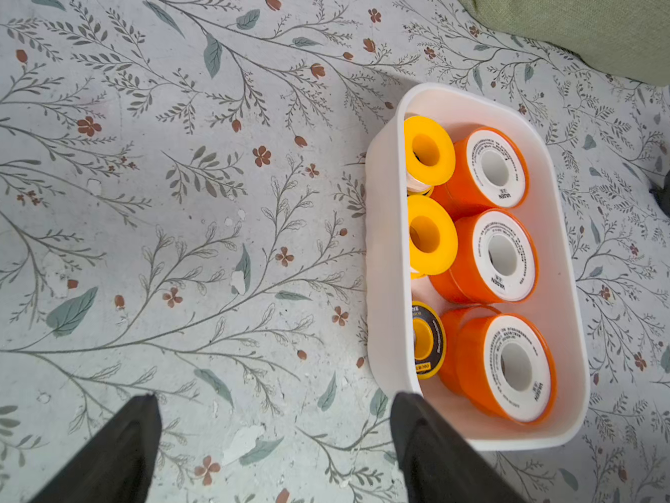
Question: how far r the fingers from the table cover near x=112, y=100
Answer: 23.8 cm

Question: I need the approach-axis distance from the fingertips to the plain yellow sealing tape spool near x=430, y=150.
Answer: 21.9 cm

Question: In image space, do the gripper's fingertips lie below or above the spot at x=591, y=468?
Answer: above

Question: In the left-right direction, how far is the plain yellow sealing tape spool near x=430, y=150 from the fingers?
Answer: right 12.3 cm

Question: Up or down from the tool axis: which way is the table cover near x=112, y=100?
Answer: up

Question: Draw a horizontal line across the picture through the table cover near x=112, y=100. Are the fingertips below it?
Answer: yes

